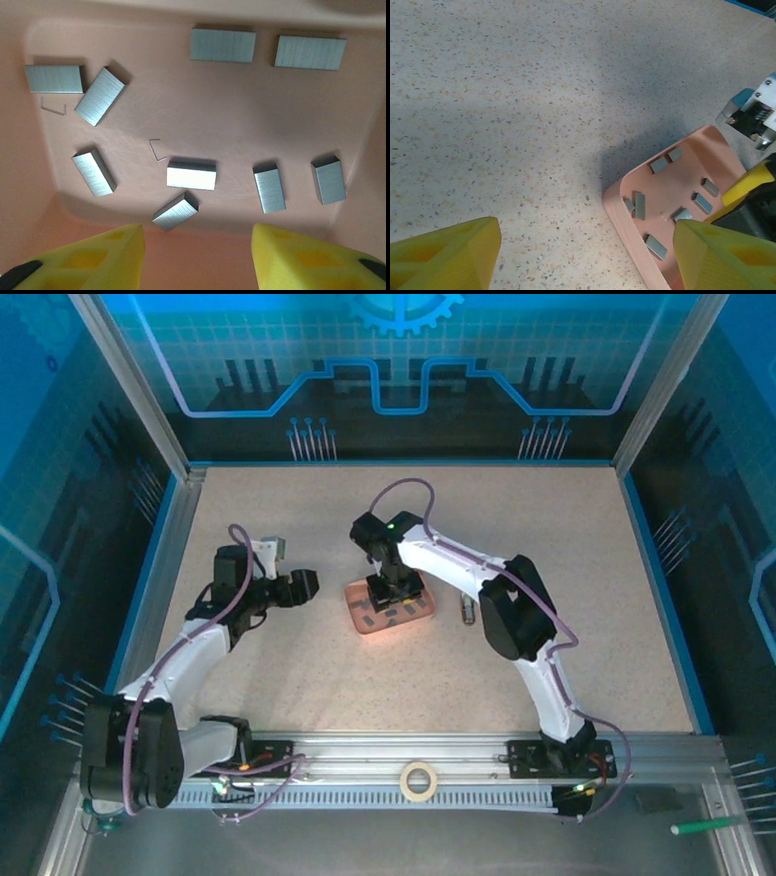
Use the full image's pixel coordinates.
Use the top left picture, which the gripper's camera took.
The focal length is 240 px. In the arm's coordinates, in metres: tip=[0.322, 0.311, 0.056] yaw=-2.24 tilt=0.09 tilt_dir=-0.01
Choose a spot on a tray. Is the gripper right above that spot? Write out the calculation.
Tray: pixel (181, 115)
Spot straight below the gripper: (200, 187)
Gap right in the image: about -0.009 m
Gap up in the image: about 0.039 m
Image right, in the arm's axes = (cos(yaw), sin(yaw)) = (cos(-2.24), sin(-2.24)) = (-0.620, -0.784)
Image up, in the arm's axes = (-sin(yaw), cos(yaw)) = (0.784, -0.620)
Move = gap right * image right + gap up * image up = -0.009 * (-0.620, -0.784) + 0.039 * (0.784, -0.620) = (0.036, -0.017) m
Target = tip + move = (0.322, 0.311) + (0.036, -0.017) = (0.358, 0.294) m
Distance to move = sqrt(0.036^2 + (-0.017)^2) = 0.040 m
Lined up (within 0.02 m)? 0.040 >= 0.02, so no
